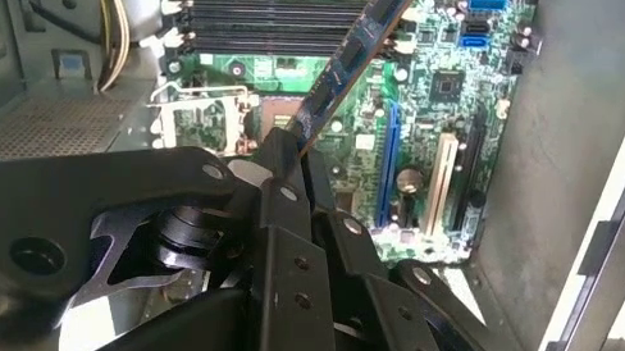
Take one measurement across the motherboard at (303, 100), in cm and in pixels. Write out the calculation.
Real span ≈ 24.8 cm
Endpoints: (155, 94), (509, 109)
Span in pixels = √((509 − 155)² + (109 − 94)²) = 354 px
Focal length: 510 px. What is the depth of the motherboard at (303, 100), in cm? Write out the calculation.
Depth = focal length × real span / span in pixels = 510 × 24.8 / 354 = 35.7 cm
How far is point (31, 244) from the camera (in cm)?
7.1
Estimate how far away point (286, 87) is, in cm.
36.0
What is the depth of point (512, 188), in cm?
36.0
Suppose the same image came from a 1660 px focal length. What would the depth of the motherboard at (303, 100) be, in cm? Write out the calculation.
Depth = focal length × real span / span in pixels = 1660 × 24.8 / 354 = 116.3 cm
